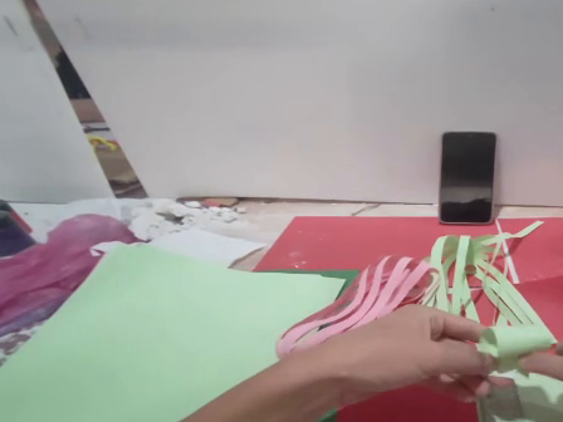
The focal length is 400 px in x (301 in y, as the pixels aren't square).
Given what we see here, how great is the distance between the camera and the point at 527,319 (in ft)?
0.96

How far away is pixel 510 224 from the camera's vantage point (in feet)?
1.66

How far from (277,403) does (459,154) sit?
0.46 m

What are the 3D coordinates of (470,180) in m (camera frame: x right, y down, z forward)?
(0.249, -0.064, 0.517)

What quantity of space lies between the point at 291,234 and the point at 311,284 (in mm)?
165

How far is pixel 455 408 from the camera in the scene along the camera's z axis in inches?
9.27

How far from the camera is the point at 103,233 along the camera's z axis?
1.837 ft

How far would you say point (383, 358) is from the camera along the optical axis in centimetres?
19.2

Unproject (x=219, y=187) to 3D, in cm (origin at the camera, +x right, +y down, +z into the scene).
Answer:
(-8.6, -4.6, 74.1)

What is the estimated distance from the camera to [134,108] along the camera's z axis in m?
0.71

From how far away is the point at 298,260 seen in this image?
50.3cm

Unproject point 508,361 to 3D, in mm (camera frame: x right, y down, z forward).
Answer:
(135, 124, 207)

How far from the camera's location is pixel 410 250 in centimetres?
49.3

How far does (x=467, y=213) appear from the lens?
516 mm
